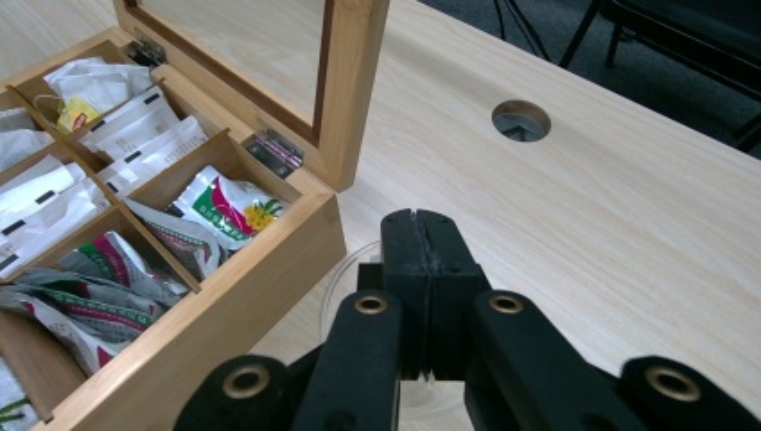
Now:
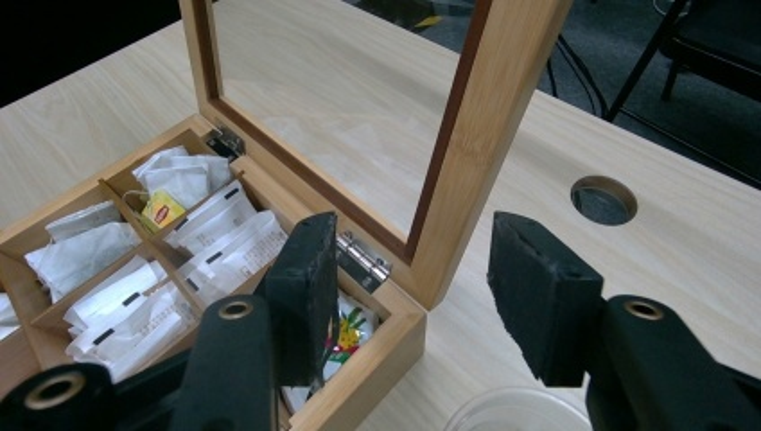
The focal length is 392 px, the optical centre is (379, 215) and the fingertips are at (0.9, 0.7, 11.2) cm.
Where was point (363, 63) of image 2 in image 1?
out of view
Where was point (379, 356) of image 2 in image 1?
[288, 229]
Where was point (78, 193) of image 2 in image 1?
out of view
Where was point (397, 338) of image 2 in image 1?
[307, 214]
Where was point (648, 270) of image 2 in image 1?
[555, 178]
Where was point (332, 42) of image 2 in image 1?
out of view
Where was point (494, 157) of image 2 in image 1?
[371, 8]
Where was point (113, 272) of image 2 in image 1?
[22, 170]
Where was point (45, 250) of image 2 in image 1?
out of view
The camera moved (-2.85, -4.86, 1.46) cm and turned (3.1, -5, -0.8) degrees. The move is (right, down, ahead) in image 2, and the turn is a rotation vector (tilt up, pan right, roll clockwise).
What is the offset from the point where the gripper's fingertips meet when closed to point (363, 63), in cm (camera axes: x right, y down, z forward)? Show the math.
In image 1: out of view, so can't triangulate
Depth ≈ 17.1 cm
Right of the camera = (x - centre x) * depth / focal length = (363 - 379) * 17.1 / 392 = -0.7 cm
Down from the camera = (y - centre y) * depth / focal length = (63 - 215) * 17.1 / 392 = -6.6 cm
From the fingertips = (right, down, depth) - fingertips = (-0.7, -6.6, 17.1) - (0.9, 0.7, 11.2) = (-1.6, -7.3, 5.9) cm
If I closed now, would that point be between the fingertips? no
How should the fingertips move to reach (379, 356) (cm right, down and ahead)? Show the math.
In image 1: (288, 229)
Lens distortion: small
Without the rotation = (288, 229) rotated by (-3.1, 5, 0.8) degrees = (323, 249)
Disparity in y = 249 - 356 = -107 px
Pixels from centre = 249 - 215 = 34 px
Depth = (focal length * move down - pixels from centre * move ahead) / disparity = (392 * (-4.86) - 34 * 1.46) / (-107) = (-1905.12 - 49.64) / (-107) = -1954.76 / (-107) = 18.3 cm
Right of the camera = (x - centre x) * depth / focal length = (379 - 379) * 18.3 / 392 = 0.0 cm
Down from the camera = (y - centre y) * depth / focal length = (356 - 215) * 18.3 / 392 = 6.6 cm
From the fingertips = (right, down, depth) - fingertips = (0.0, 6.6, 18.3) - (0.9, 0.7, 11.2) = (-0.9, 5.9, 7.1) cm
If I closed now, would that point be between the fingertips? no
